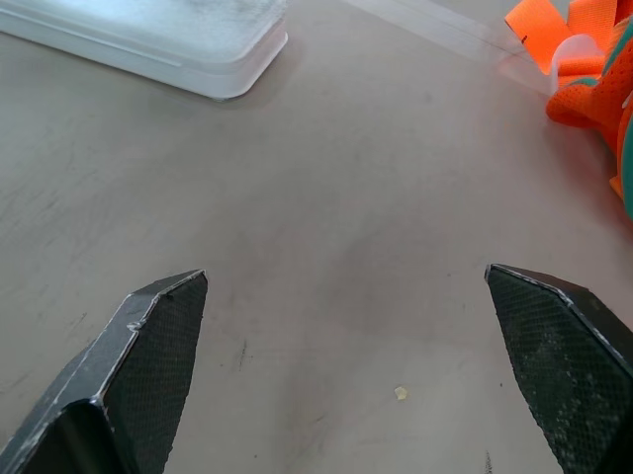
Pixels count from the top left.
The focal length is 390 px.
Input: Report the depth value at point x=125, y=445. In m, please.
Output: 0.060 m
Input: Camera-to-point x=249, y=160 range, in m?
Output: 0.175 m
Input: For this image, is point x=61, y=242 less than 0.3 m away from the camera? True or false?
Output: True
Input: Which lies at a shorter distance from the camera: point x=226, y=323 or point x=518, y=318?
Output: Point x=518, y=318
Input: Between point x=226, y=323 and point x=61, y=242, what's the distance, in m?
Output: 0.067 m
Input: So how far away from us is point x=505, y=58 in this picture, in m?
Output: 0.261 m
